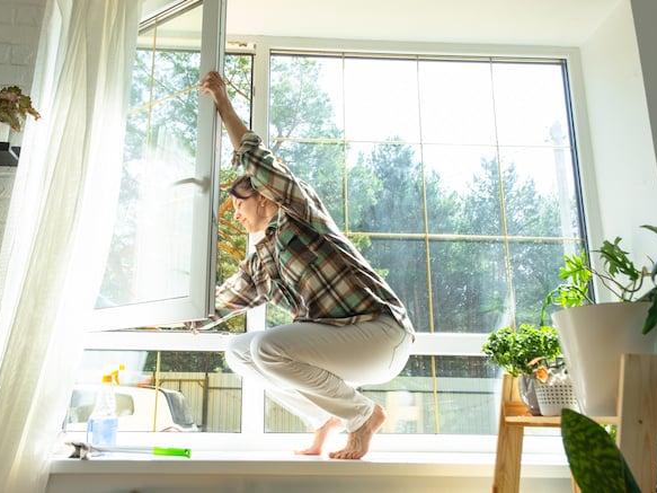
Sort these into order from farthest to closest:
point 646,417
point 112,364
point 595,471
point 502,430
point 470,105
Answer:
1. point 470,105
2. point 112,364
3. point 502,430
4. point 646,417
5. point 595,471

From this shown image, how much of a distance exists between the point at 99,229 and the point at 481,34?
171 centimetres

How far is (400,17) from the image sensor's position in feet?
7.98

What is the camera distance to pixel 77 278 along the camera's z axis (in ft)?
5.57

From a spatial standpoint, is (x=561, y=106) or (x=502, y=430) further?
(x=561, y=106)

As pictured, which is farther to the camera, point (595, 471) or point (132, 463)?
point (132, 463)

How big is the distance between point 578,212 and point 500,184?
1.10ft

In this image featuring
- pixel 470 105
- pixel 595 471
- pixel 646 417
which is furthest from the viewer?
pixel 470 105

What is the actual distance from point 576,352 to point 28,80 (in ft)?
6.18

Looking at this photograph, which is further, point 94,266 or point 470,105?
point 470,105

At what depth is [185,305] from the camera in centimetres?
167

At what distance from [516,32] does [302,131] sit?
0.97m

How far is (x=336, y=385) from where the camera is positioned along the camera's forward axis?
1.75m

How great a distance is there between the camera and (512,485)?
166cm

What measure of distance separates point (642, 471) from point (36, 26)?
7.17ft

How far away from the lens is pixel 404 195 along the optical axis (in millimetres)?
2413

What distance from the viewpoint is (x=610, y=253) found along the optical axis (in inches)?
78.0

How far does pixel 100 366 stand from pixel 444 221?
53.4 inches

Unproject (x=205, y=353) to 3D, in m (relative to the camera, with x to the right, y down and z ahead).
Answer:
(-0.43, 0.37, 2.17)

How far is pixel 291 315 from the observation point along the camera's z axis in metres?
2.22

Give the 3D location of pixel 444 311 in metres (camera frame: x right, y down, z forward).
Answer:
(0.43, 0.24, 2.32)

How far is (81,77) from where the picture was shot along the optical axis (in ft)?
5.92

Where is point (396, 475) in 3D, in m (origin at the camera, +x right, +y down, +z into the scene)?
(0.19, 0.64, 1.75)
